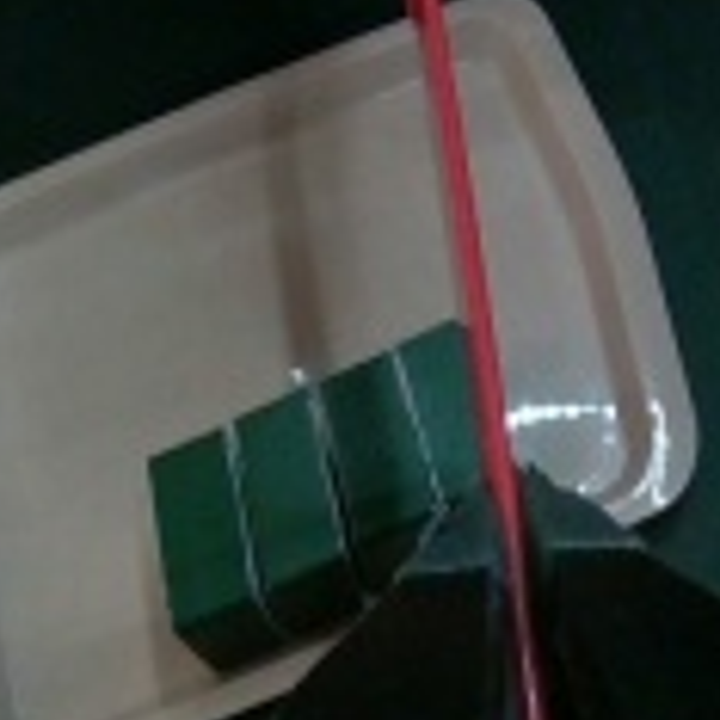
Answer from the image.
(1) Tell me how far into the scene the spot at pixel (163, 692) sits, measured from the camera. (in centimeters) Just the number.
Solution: 27
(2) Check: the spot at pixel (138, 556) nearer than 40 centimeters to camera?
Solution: Yes.
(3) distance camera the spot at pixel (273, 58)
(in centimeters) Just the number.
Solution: 35
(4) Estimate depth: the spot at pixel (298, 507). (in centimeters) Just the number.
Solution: 24
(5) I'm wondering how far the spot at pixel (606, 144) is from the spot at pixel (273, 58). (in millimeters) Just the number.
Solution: 120
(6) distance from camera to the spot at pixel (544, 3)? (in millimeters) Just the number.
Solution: 338
